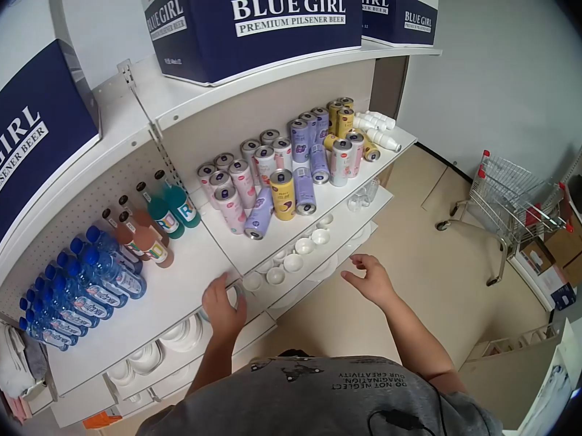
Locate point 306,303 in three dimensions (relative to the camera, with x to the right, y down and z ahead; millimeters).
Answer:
(90, 481, 1207)

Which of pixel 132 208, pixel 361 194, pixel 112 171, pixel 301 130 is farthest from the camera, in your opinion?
pixel 361 194

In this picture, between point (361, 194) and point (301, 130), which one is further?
point (361, 194)

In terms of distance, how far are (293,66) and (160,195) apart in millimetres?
454

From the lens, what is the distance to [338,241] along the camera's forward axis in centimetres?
118.8

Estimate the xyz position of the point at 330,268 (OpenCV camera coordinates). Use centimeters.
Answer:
(22.6, 29.2, 126.2)

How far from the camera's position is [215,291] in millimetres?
419

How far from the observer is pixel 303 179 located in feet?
2.095

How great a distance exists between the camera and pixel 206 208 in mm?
657

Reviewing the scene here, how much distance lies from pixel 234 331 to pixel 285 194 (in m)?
0.331

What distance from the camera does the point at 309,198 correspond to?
594 mm

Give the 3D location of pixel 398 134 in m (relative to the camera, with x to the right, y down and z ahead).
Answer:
(0.483, -0.369, 0.872)

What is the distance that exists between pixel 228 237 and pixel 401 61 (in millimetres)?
2143

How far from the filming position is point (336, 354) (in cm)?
118.5

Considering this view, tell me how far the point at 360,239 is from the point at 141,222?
1228mm

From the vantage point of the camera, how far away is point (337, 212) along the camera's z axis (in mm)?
1116

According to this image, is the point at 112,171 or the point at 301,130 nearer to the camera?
the point at 112,171

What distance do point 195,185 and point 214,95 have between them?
0.431 metres

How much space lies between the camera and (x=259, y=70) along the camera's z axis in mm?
226

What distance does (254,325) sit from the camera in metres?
1.087

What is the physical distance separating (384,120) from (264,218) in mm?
687

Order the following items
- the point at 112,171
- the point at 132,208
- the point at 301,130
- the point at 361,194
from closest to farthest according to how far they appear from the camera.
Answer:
the point at 112,171, the point at 132,208, the point at 301,130, the point at 361,194
